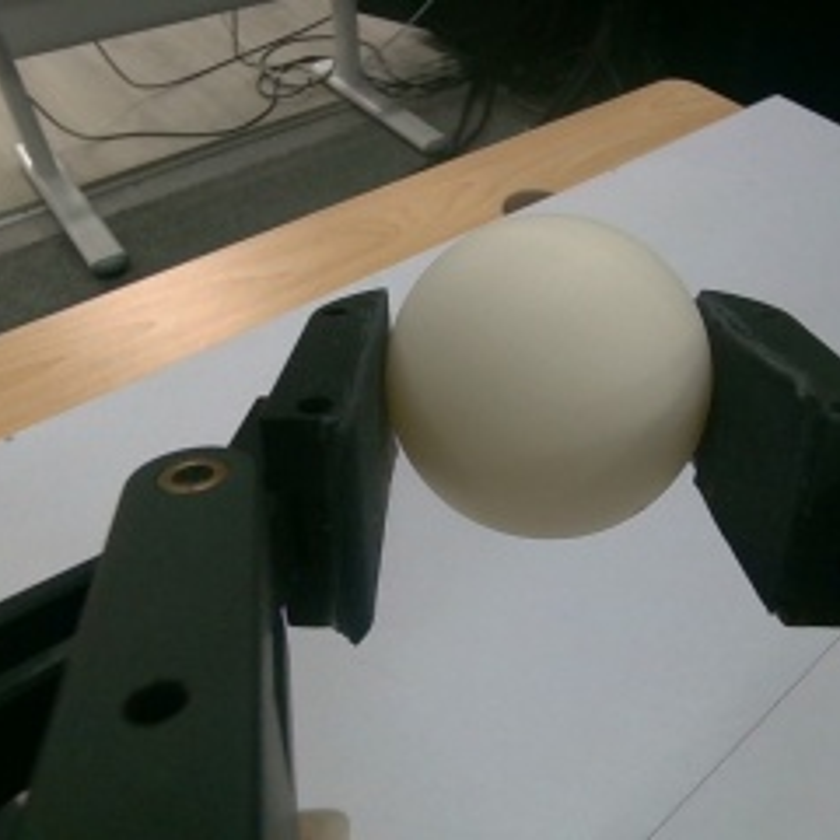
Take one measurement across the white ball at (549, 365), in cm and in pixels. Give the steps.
Real span: about 4.5 cm
Edges: (549, 215), (549, 537)
Span in pixels = 537 - 215 = 322 px
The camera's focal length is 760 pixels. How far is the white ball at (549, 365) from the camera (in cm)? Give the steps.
Distance = focal length * real span / span in pixels = 760 * 4.5 / 322 = 10.6 cm
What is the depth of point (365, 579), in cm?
8.9
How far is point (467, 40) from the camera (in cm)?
193.7
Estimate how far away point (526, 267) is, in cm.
10.1
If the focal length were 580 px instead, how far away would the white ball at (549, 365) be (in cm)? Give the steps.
Distance = focal length * real span / span in pixels = 580 * 4.5 / 322 = 8.1 cm
